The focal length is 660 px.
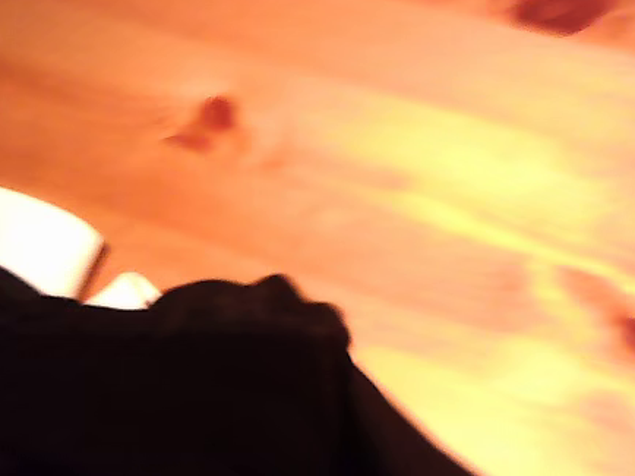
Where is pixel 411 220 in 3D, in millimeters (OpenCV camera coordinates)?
(34, -6, 240)

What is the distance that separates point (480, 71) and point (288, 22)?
0.08 metres

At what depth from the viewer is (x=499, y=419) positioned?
8.18 inches

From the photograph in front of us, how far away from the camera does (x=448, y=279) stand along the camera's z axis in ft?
0.75

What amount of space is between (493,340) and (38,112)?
0.638 feet

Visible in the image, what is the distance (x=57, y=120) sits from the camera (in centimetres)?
26.3

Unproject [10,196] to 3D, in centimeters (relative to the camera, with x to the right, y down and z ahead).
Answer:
(-11.1, -1.5, 24.1)

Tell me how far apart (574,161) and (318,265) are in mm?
104

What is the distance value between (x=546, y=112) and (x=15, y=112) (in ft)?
0.69

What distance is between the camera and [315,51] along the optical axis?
0.28 meters

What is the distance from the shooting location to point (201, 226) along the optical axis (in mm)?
240

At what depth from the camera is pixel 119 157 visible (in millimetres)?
255

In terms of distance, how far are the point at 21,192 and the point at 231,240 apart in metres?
0.08

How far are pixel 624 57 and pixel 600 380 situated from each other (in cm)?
13.5

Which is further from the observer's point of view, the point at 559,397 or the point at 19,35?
the point at 19,35

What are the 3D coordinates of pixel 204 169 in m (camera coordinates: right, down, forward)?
(-0.043, -0.026, 0.251)

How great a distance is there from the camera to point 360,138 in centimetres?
25.6

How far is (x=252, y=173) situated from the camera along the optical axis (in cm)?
25.0

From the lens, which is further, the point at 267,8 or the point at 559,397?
the point at 267,8

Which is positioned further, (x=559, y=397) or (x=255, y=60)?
(x=255, y=60)

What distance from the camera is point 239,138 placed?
0.26 metres
